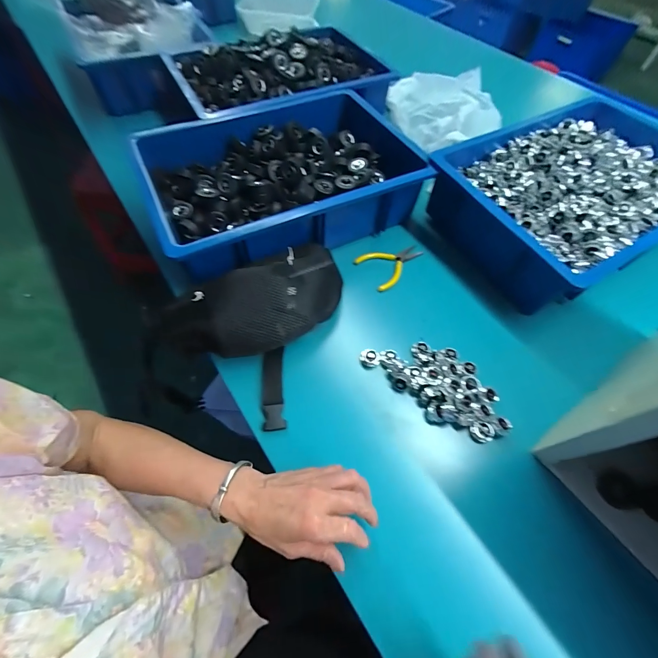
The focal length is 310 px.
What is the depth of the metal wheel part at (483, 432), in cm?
40.1
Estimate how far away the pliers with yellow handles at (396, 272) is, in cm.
55.0
